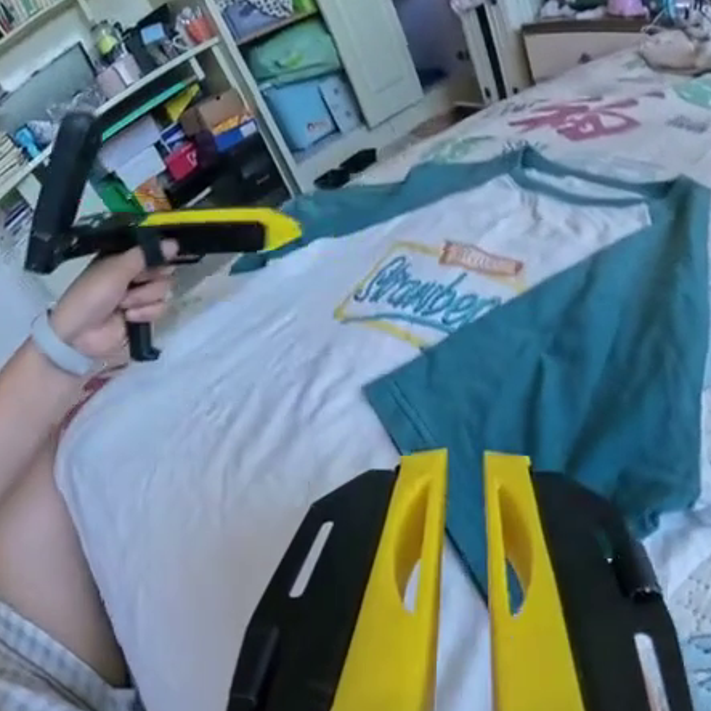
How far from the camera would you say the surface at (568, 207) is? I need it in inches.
13.9 inches
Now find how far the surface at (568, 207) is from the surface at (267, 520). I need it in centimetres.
33.6 centimetres
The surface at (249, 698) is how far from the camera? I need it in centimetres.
5.8 centimetres
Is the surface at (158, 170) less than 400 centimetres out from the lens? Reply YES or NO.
YES
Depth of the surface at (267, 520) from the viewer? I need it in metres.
0.262 metres
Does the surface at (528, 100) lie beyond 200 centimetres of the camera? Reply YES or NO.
NO
